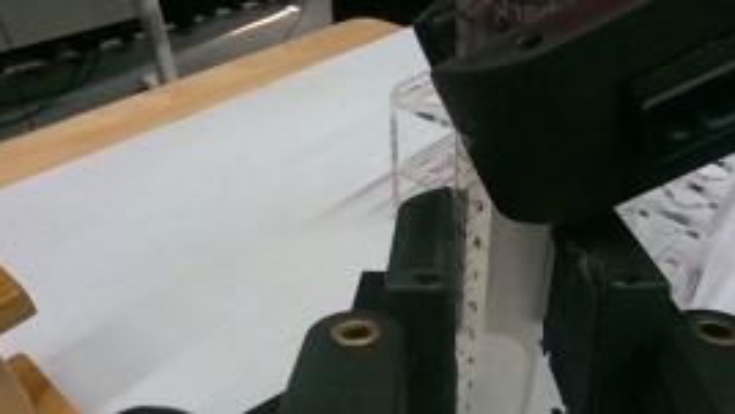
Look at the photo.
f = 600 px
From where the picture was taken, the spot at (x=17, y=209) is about 13.6in away.
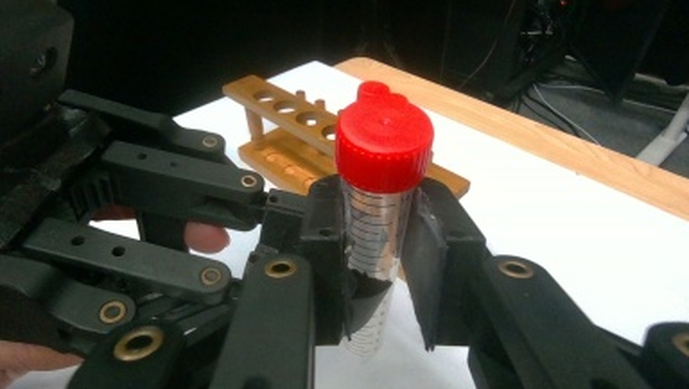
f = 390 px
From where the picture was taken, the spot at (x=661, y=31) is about 66.2in away.
